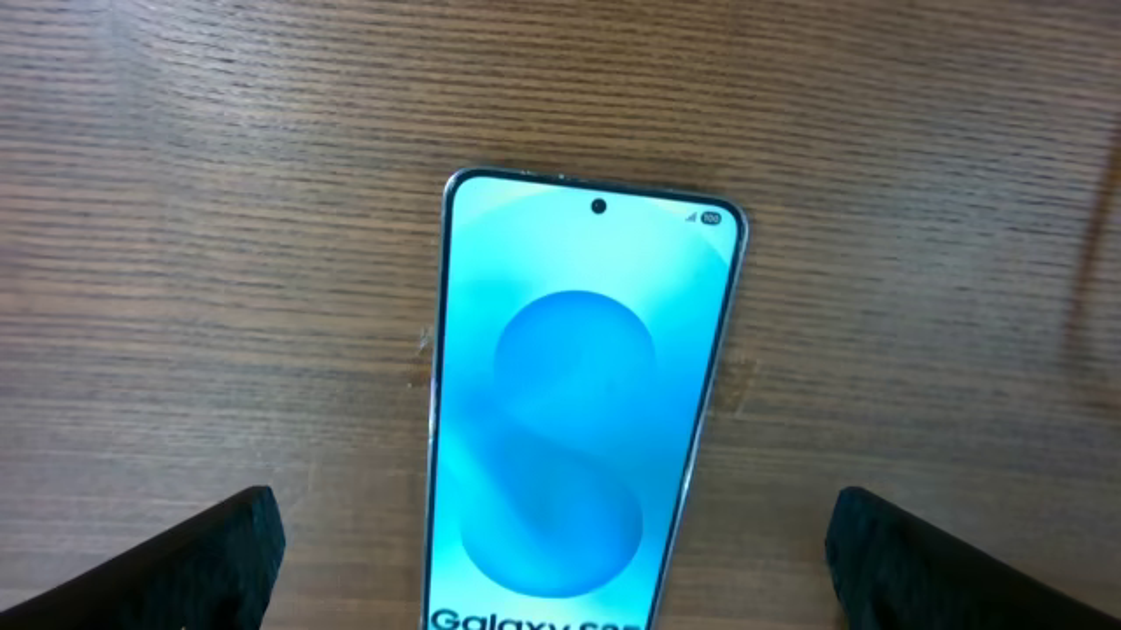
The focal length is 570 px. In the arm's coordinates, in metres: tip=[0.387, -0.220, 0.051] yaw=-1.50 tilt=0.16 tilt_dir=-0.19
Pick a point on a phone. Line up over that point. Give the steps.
Phone: pixel (589, 268)
Spot straight below the gripper: (549, 386)
Error right in the picture ≈ 0.009 m
Error up in the picture ≈ 0.030 m
Picture right, in the arm's axes = (cos(yaw), sin(yaw)) = (cos(-1.50), sin(-1.50)) = (0.071, -0.997)
Picture up, in the arm's axes = (-sin(yaw), cos(yaw)) = (0.997, 0.071)
Move = error right × picture right + error up × picture up = 0.009 × (0.071, -0.997) + 0.030 × (0.997, 0.071) = (0.031, -0.007) m
New position = tip + move = (0.387, -0.220) + (0.031, -0.007) = (0.418, -0.227) m
Distance to move = √(0.031² + (-0.007)²) = 0.032 m
Lined up already (within 0.02 m)? 0.032 ≥ 0.02, so no
